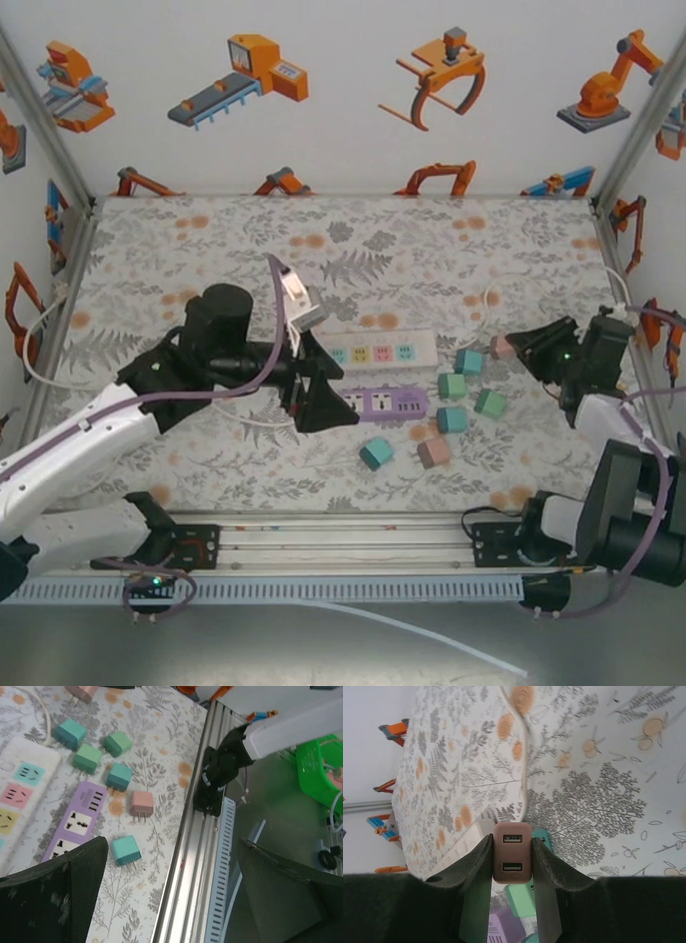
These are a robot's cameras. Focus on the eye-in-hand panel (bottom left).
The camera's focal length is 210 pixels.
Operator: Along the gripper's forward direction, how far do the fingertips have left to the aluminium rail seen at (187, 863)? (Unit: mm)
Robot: approximately 121 mm
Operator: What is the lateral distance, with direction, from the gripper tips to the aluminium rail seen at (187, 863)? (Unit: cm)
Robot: right 3.5 cm
